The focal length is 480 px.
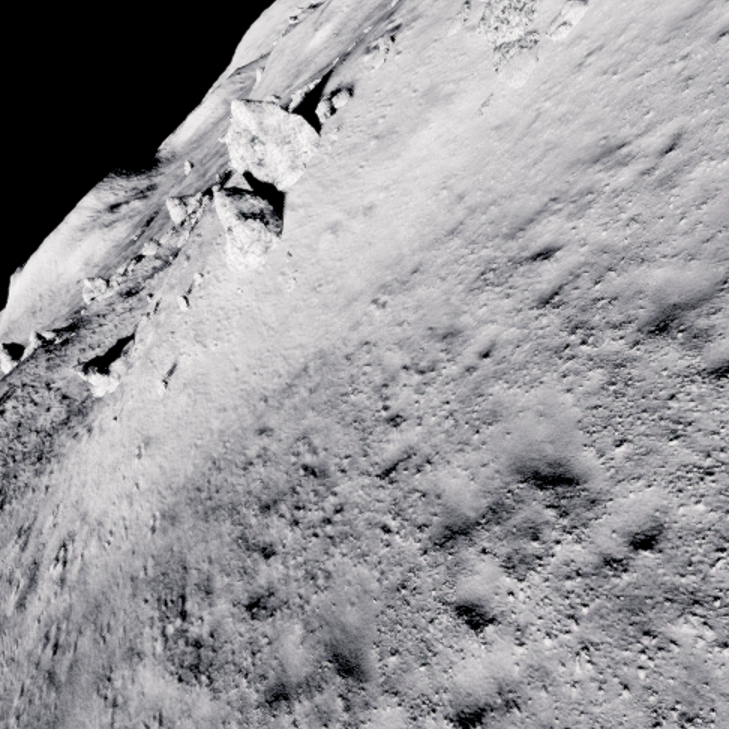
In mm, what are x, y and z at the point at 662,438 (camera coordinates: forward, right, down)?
(5083, 3259, 806)

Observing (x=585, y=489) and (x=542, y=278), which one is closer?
(x=585, y=489)

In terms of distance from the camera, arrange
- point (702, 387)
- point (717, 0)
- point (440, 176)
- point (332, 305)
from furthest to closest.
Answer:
point (332, 305) → point (440, 176) → point (717, 0) → point (702, 387)

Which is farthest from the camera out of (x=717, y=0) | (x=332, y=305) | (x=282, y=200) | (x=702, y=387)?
(x=282, y=200)

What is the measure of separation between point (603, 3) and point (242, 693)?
51.4 feet

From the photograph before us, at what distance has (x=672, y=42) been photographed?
785 cm

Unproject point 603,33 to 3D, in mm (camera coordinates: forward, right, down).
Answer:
(9598, 4994, -6905)

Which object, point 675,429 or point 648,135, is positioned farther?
point 648,135

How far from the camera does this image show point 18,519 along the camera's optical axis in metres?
30.4

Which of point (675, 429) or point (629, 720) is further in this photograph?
point (675, 429)

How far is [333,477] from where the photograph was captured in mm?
10173

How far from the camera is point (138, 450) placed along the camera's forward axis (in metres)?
19.6

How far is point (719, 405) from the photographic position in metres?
4.76

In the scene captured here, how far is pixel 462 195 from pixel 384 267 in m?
2.83

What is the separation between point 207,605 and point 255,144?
53.7 ft

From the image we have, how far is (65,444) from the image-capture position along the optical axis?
33.3 meters

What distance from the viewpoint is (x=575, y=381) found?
643cm

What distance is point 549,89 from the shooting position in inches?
411

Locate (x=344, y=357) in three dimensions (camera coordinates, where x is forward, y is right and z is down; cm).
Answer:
(1257, -51, -19)

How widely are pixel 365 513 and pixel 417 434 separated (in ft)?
5.71

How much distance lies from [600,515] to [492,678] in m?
2.20

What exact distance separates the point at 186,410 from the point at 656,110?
55.3ft

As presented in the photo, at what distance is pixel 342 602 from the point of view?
317 inches
